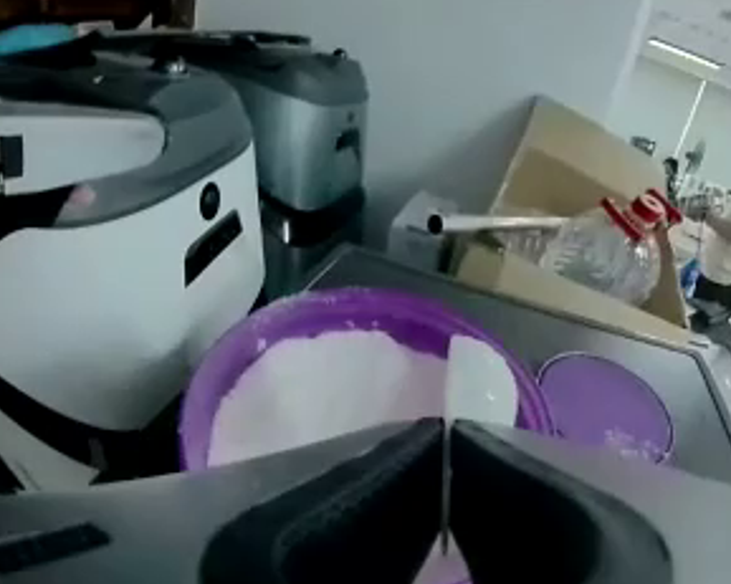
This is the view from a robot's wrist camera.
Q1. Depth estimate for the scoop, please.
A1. 12.4 centimeters

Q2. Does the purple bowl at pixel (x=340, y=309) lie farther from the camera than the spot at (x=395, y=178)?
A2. no

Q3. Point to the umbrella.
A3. I can't tell, because I don't see any umbrella.

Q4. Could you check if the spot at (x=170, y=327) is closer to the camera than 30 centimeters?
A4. no

